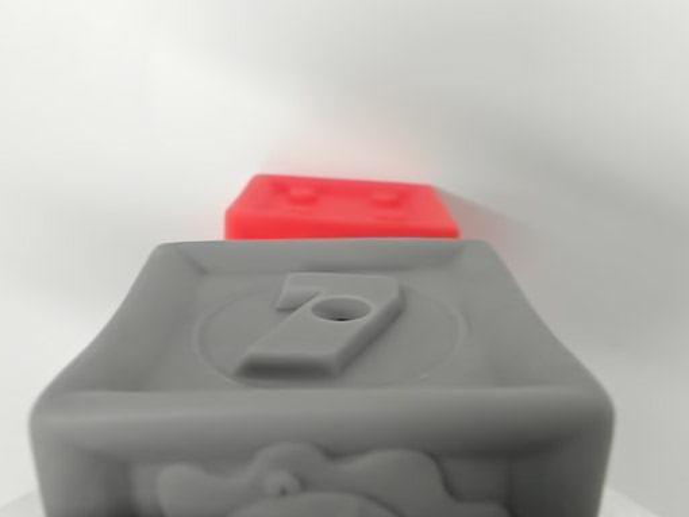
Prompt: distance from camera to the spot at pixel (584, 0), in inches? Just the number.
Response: 7.4

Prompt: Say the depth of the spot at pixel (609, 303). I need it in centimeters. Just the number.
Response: 21.3

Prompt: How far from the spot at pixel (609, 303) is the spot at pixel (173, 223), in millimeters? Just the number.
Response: 136

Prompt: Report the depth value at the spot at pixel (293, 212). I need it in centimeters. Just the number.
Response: 16.0

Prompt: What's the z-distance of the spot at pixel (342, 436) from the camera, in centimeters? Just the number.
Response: 7.1

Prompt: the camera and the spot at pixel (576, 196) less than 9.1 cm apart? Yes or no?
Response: no

